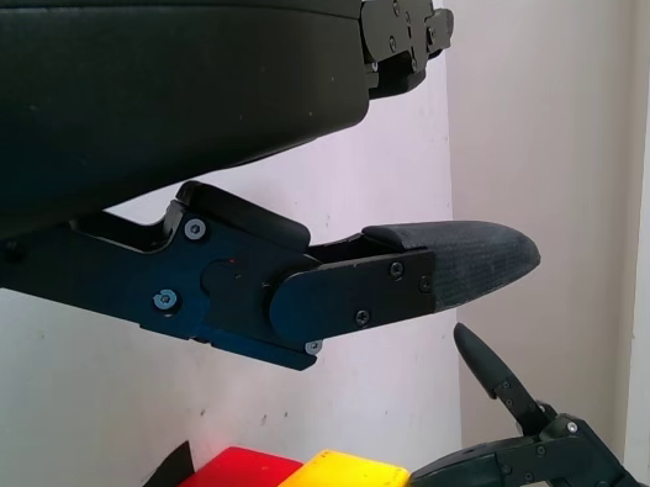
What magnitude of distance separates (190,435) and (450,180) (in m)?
0.448

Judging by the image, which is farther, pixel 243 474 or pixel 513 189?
pixel 513 189

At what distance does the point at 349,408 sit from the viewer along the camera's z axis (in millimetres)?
365

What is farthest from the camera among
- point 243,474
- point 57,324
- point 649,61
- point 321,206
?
point 649,61

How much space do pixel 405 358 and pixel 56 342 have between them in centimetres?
35.8

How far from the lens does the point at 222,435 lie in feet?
0.785

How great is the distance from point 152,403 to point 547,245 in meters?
0.497

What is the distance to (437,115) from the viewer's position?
0.522 metres

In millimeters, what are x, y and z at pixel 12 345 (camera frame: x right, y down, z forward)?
(-96, 32, 150)

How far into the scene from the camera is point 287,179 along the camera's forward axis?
0.277 m

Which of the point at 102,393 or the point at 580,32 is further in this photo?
the point at 580,32

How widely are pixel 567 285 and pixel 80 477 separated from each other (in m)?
0.551

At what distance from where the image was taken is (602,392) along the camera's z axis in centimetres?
60.5

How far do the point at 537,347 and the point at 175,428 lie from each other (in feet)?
1.718

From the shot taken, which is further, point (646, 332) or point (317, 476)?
point (646, 332)

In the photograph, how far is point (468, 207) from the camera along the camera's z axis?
58.2cm

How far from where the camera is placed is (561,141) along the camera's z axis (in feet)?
1.720

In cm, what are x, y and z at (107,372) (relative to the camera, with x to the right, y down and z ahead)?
(-8.1, 4.8, 18.1)

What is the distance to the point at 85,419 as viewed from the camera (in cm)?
17.3

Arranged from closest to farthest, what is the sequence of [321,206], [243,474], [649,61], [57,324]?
[57,324] → [243,474] → [321,206] → [649,61]

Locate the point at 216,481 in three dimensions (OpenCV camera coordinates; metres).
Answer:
(-0.047, 0.103, 0.212)

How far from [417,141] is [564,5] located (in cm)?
21.5

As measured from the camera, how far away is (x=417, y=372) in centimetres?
50.0
